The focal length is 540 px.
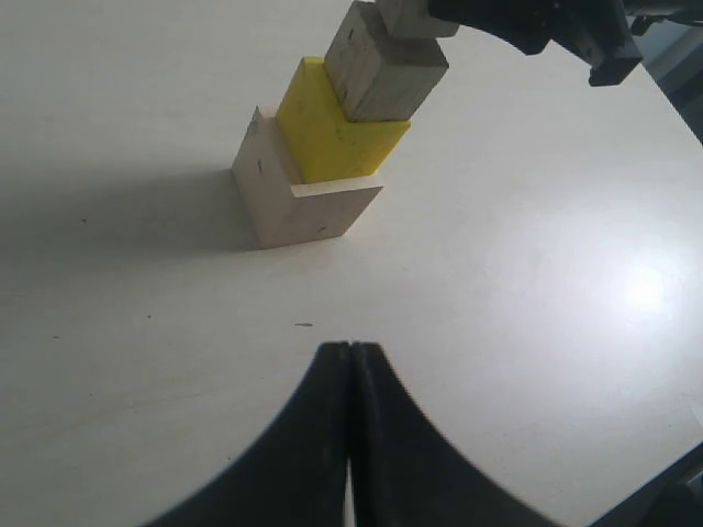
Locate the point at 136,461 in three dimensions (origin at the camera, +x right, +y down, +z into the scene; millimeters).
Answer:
(-126, 132, 324)

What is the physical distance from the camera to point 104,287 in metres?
0.366

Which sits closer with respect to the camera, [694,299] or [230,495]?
[230,495]

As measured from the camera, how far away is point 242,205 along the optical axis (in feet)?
1.456

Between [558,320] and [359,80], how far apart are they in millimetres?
336

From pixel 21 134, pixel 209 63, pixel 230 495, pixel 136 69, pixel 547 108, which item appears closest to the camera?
pixel 230 495

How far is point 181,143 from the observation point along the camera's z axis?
450 mm

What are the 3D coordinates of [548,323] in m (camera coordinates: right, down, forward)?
(0.191, 0.081, 0.522)

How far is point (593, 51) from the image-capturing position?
229 millimetres

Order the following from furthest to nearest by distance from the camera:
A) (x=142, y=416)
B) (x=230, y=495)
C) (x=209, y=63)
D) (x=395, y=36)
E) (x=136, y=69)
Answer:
(x=209, y=63)
(x=136, y=69)
(x=142, y=416)
(x=395, y=36)
(x=230, y=495)

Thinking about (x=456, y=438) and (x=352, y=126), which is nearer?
(x=352, y=126)

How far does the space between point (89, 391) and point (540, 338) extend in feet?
1.247

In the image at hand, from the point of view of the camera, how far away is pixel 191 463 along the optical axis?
335 mm

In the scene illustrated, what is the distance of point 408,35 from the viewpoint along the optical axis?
0.310 meters

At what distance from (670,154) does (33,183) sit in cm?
80.5

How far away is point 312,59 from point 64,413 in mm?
263

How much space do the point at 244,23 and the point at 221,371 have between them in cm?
36.1

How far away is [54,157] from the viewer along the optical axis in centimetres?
39.7

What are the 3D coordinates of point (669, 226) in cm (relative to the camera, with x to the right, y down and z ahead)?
(40.8, -1.6, 69.6)

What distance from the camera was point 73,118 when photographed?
420 mm

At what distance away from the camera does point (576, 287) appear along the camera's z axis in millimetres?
564

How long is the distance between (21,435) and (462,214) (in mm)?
408

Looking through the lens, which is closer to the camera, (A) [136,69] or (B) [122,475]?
(B) [122,475]
